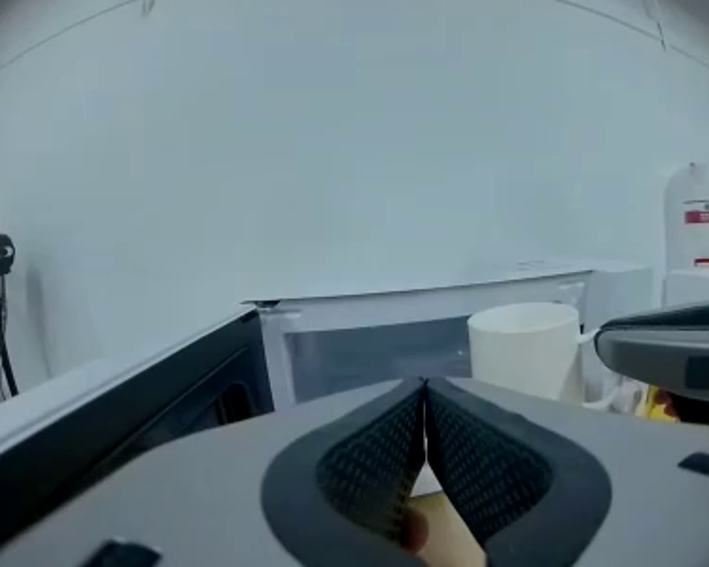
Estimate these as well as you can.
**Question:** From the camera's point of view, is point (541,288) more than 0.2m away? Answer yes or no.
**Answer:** Yes.

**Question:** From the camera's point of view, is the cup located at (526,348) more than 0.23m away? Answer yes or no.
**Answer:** No.

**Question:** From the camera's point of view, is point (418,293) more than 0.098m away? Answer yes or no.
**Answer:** Yes.

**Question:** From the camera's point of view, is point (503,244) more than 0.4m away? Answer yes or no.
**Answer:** Yes.

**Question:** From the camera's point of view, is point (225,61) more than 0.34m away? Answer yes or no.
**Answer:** Yes.

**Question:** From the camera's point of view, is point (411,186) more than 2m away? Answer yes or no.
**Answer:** No.

